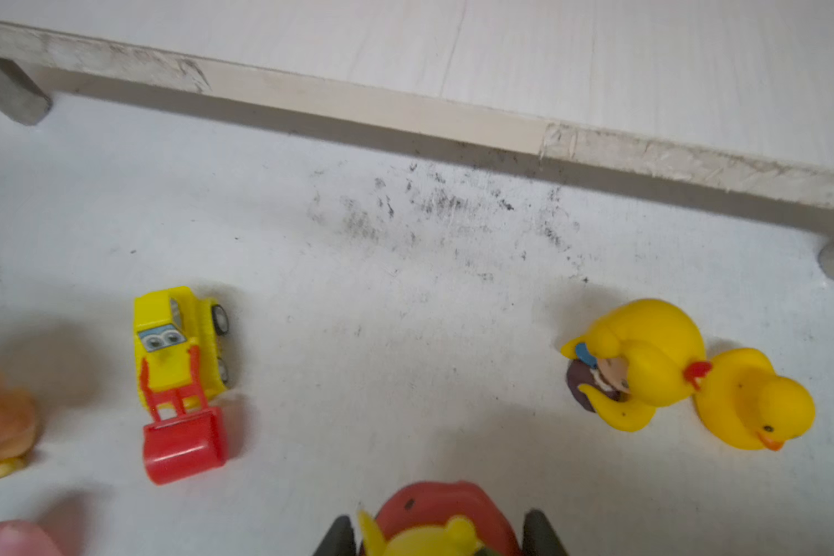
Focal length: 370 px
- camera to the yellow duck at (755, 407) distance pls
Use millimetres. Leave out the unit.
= 141
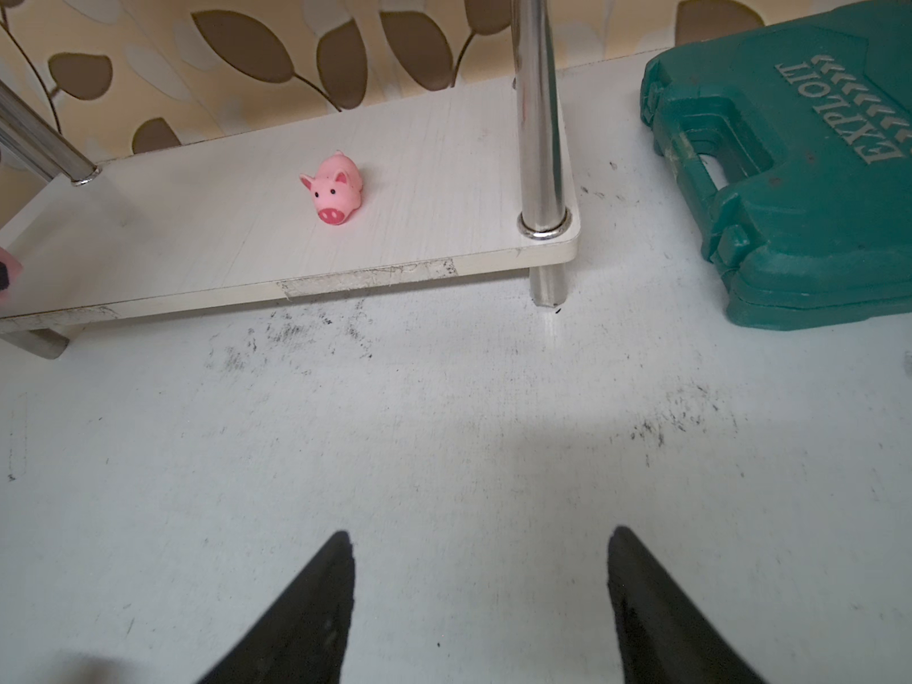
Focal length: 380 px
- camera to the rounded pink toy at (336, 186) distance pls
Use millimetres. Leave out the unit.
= 265
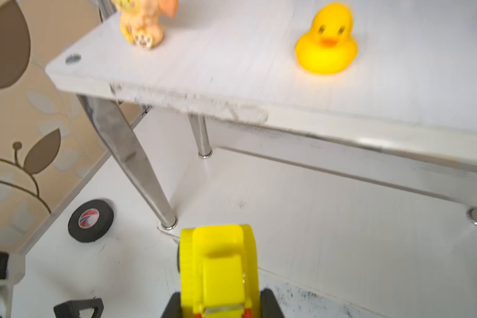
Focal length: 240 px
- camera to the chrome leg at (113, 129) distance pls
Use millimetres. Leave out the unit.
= 255
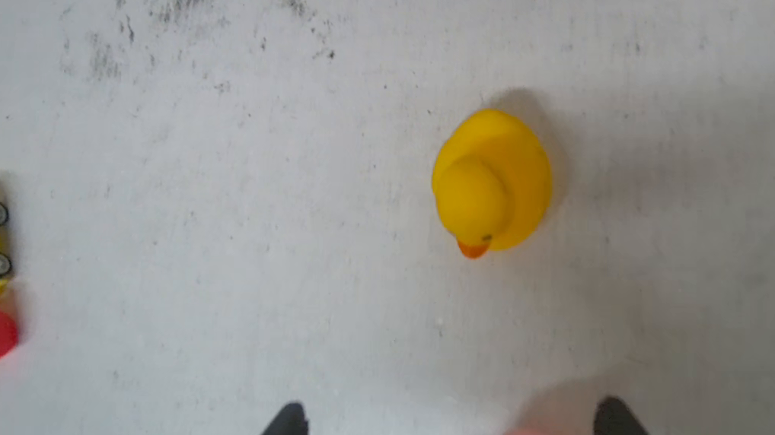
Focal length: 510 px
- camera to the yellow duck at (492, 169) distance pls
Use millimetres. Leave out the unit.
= 139
